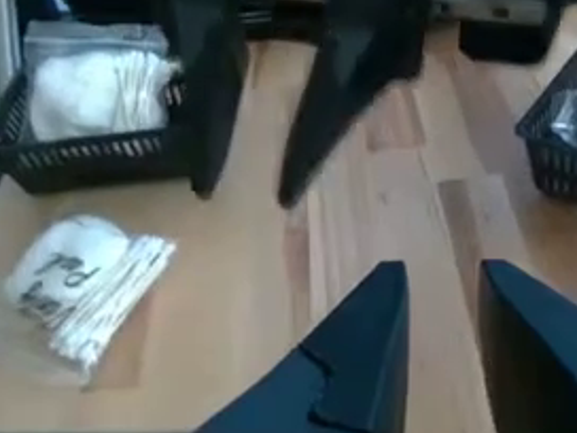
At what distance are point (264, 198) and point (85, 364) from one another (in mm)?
152

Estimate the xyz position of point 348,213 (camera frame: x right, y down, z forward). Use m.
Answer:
(0.041, -0.002, 0.453)

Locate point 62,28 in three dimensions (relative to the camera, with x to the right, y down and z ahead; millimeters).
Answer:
(-163, -138, 523)

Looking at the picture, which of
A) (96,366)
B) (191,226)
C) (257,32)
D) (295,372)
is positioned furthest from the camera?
(257,32)

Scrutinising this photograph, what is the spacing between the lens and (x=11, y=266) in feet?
1.542

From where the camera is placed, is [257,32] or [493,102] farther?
[257,32]

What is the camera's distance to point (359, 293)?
0.303 feet

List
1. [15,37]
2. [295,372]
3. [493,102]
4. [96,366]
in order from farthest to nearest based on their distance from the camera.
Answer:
1. [15,37]
2. [493,102]
3. [96,366]
4. [295,372]

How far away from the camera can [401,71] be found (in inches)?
9.35

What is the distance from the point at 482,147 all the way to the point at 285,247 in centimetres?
15.9

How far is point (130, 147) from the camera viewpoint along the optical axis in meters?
0.478

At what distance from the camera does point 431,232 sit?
16.88 inches

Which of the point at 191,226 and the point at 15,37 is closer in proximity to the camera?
the point at 191,226

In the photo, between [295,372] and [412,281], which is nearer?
[295,372]

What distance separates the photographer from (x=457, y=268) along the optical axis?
404mm

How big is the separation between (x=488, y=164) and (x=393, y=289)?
1.296 ft

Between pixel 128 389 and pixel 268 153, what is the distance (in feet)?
0.652

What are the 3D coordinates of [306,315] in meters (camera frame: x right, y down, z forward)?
(0.012, 0.056, 0.400)

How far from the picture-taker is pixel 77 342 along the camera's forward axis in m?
0.397

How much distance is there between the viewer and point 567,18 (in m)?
0.586

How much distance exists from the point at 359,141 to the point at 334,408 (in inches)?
17.79

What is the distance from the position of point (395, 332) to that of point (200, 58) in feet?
0.496

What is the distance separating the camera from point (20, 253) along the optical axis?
1.572 feet
